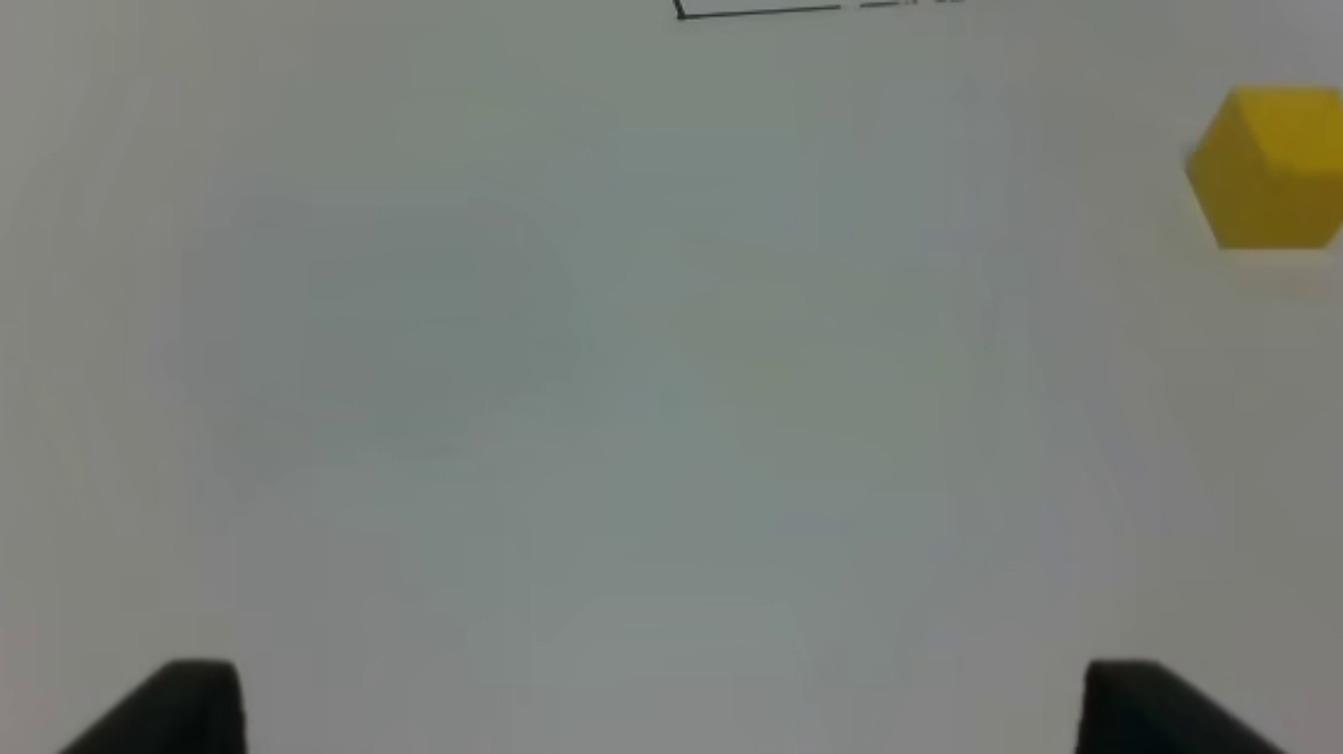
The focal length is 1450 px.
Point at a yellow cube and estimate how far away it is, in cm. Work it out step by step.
Pixel: (1284, 164)
Endpoints: (1282, 87), (1282, 248)
Size in pixels = 248 - 87 = 161 px
Real size ≈ 5.1 cm
Depth = focal length × real size / size in pixels = 1450 × 5.1 / 161 = 45.9 cm
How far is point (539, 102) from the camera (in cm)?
47.6
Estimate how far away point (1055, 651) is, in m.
0.375
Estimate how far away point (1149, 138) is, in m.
0.500
